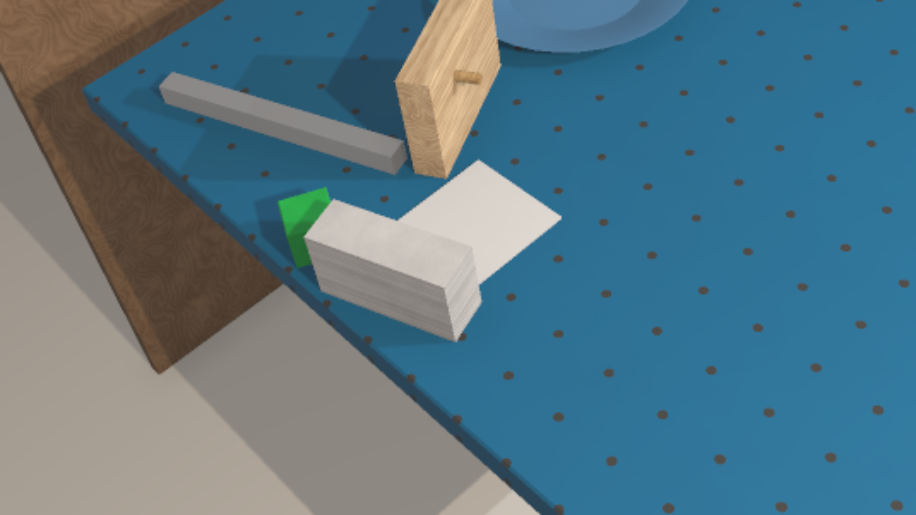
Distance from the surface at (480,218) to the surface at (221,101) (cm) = 26.0
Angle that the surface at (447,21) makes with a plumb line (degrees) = 90
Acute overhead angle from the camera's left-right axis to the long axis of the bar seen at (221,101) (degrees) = 28
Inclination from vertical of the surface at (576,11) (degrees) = 90
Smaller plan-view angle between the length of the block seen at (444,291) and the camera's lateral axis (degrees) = 29
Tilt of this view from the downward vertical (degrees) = 41
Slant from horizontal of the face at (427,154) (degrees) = 90
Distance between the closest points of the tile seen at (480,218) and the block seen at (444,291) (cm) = 0.7
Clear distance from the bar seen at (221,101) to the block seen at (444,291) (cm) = 8.6
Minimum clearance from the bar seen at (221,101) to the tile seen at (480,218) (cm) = 4.1
